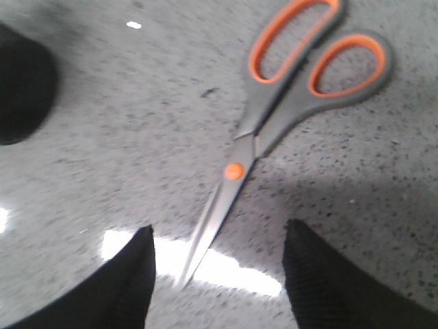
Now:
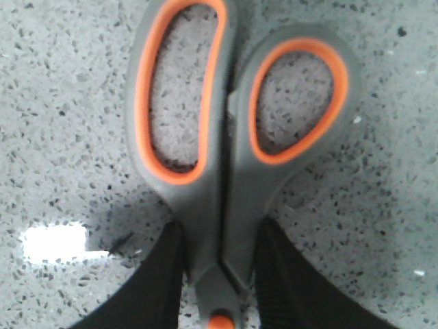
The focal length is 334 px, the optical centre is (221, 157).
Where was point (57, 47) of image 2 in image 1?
out of view
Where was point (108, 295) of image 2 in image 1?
[193, 120]
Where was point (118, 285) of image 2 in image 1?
[200, 115]
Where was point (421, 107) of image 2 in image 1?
[412, 35]
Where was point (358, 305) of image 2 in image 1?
on the gripper
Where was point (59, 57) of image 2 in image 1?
out of view
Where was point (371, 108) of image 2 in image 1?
[378, 32]
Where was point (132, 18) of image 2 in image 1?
out of view
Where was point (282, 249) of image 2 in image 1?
on the gripper
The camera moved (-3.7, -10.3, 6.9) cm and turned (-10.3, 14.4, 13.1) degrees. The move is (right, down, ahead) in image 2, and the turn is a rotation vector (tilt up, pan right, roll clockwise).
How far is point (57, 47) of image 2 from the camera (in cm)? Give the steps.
Same point in image 1: out of view, so can't triangulate
Depth ≈ 12.3 cm
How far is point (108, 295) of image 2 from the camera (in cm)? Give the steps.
Same point in image 1: (193, 120)
Lens distortion: small
Without the rotation = (193, 120) rotated by (10.3, -14.4, -13.1) degrees = (87, 72)
Parallax in y = 72 - 295 = -223 px
Pixels from centre = 72 - 157 = -85 px
Depth = (focal length · move down - pixels from centre · move ahead) / parallax = (334 · (-10.3) - (-85) · 6.9) / (-223) = (-3440.2 - (-586.5)) / (-223) = -2853.7 / (-223) = 12.8 cm
